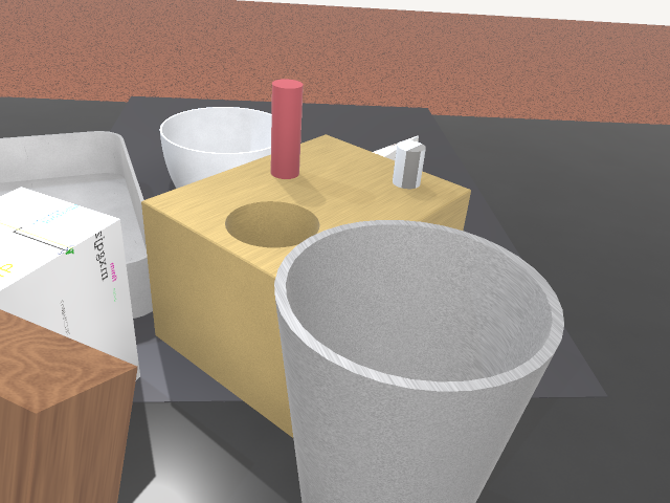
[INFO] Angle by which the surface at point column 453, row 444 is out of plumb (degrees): 7 deg
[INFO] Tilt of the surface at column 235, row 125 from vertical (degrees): 6 deg
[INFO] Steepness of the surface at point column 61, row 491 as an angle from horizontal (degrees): 90 deg
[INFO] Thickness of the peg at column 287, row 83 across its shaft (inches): 0.5 inches
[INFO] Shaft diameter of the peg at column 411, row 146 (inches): 0.5 inches
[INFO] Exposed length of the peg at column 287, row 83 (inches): 1.6 inches
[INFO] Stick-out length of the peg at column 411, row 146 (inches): 0.7 inches
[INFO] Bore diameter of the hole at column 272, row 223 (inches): 1.4 inches
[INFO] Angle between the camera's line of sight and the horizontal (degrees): 32 deg
